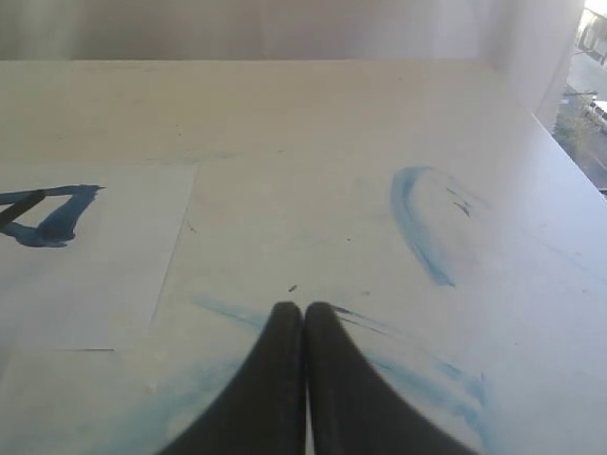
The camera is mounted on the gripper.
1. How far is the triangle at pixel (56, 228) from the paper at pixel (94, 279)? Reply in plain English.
0.08 m or so.
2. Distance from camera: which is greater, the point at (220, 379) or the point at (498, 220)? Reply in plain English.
My answer is the point at (498, 220).
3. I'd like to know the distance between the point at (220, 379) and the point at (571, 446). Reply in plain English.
I get 0.18 m.
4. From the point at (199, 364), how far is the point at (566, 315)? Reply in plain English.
About 0.23 m.
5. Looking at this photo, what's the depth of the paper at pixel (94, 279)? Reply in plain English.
0.36 m, roughly.
